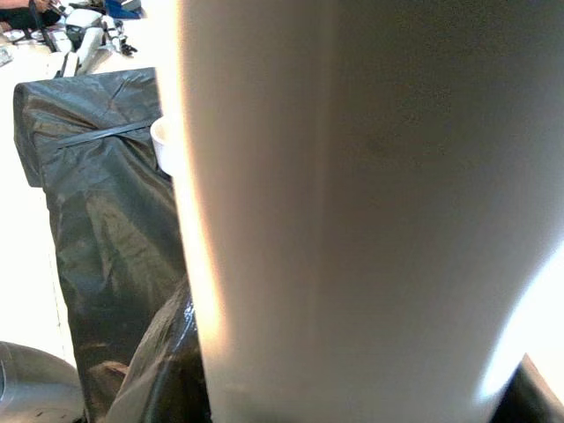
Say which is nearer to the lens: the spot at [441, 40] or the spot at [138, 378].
spot at [441, 40]
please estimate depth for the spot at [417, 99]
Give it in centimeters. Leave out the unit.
4
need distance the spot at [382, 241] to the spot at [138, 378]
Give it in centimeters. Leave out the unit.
5
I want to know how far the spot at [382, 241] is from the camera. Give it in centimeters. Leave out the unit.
5
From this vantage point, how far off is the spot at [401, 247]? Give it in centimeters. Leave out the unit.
5
